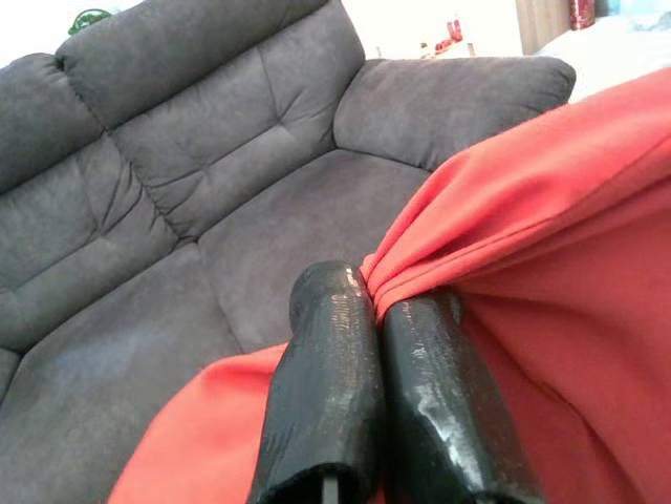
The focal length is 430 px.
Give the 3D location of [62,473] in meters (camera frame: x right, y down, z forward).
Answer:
(-0.417, 0.334, 0.642)

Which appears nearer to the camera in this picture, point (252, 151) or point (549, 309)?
point (549, 309)

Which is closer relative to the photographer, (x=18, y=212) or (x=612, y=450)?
(x=612, y=450)

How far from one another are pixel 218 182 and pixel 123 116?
0.879ft

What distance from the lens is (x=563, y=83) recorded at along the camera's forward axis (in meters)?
0.723

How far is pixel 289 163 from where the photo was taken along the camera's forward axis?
3.611 feet

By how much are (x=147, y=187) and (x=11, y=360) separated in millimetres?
491

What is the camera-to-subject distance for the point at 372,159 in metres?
0.957

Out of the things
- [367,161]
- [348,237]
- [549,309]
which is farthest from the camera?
[367,161]

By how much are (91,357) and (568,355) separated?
0.884 meters

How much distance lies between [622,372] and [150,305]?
0.888 metres

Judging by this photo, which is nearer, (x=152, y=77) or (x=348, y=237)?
(x=348, y=237)

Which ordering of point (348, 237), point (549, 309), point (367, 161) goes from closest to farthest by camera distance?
point (549, 309), point (348, 237), point (367, 161)

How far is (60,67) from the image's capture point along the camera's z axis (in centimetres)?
96.2

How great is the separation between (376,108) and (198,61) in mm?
447

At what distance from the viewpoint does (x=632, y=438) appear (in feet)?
0.309

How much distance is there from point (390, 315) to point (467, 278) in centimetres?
1.9

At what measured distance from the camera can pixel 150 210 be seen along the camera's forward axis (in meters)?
1.058

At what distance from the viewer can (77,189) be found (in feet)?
3.276

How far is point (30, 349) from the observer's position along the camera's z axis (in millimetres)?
994

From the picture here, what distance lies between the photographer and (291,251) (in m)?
0.800

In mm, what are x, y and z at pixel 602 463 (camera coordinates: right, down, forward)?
(61, 49, 97)

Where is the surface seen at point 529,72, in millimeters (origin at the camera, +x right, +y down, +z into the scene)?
(330, -307, 726)
